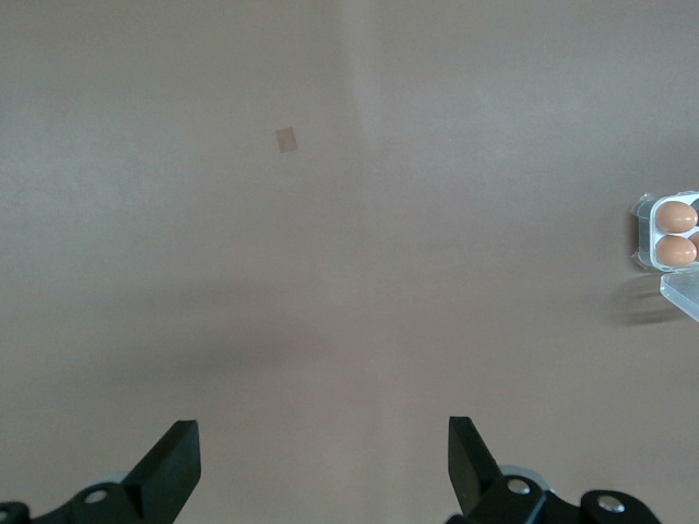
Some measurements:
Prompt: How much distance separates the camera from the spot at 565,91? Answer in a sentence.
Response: The camera is separated from the spot at 565,91 by 55.1 cm.

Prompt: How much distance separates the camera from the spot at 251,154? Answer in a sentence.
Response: The camera is separated from the spot at 251,154 by 55.7 cm.

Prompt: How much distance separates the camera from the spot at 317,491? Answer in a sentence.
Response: The camera is separated from the spot at 317,491 by 64.4 cm.

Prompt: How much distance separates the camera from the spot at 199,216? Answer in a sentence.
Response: The camera is separated from the spot at 199,216 by 57.0 cm.

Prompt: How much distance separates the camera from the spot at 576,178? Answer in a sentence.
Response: The camera is separated from the spot at 576,178 by 57.1 cm.

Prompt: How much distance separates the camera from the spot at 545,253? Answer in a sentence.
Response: The camera is separated from the spot at 545,253 by 58.8 cm.

